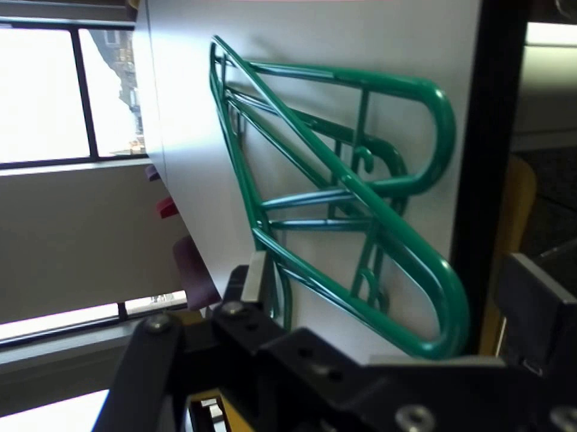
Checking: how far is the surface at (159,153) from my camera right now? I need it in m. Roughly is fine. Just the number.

1.75

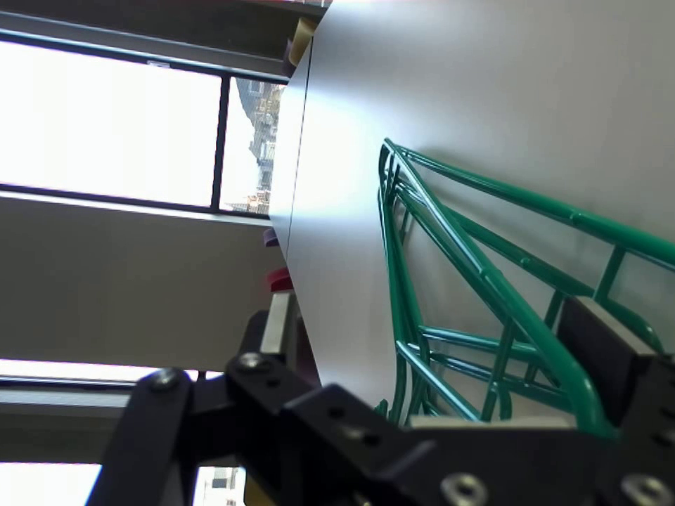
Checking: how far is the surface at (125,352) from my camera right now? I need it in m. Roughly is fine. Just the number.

3.43

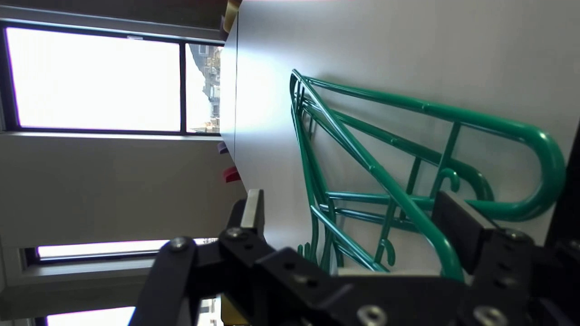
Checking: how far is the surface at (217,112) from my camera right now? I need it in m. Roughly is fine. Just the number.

3.55

